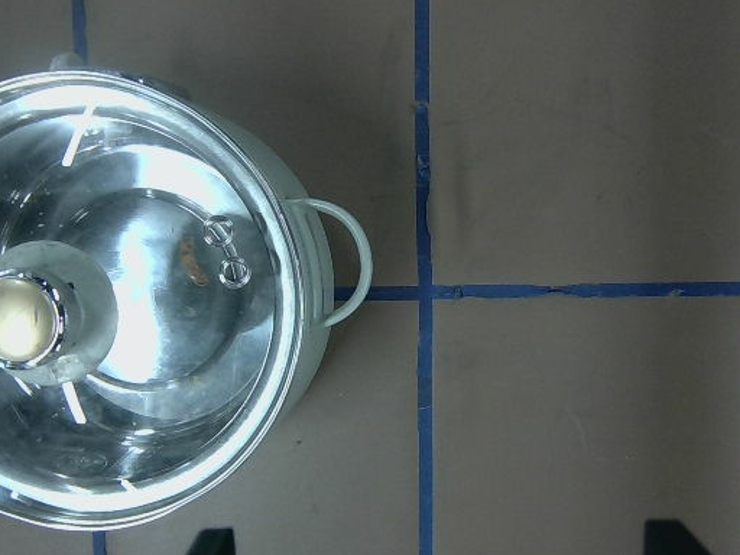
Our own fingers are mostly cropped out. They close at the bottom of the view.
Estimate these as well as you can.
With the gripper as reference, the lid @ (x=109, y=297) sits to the left.
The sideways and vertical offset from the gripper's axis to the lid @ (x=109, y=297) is 0.15 m to the left and 0.04 m up.
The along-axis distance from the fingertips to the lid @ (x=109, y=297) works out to 0.17 m.
